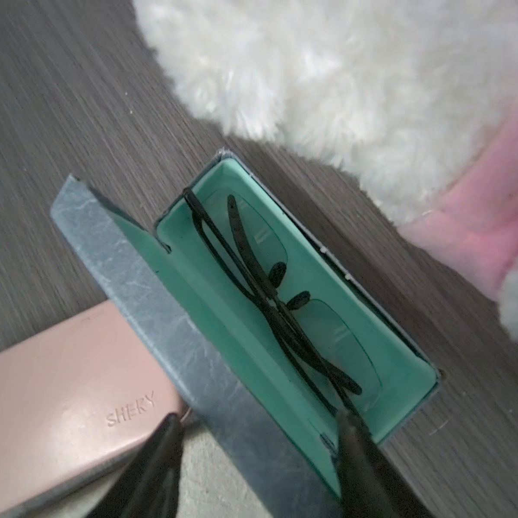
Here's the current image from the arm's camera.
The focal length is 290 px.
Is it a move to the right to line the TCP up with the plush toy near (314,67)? Yep
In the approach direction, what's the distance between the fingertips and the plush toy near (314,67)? Around 3 cm
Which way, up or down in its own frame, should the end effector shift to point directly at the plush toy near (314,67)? Up
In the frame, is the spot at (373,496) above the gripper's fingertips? Nope
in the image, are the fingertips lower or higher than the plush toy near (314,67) Lower
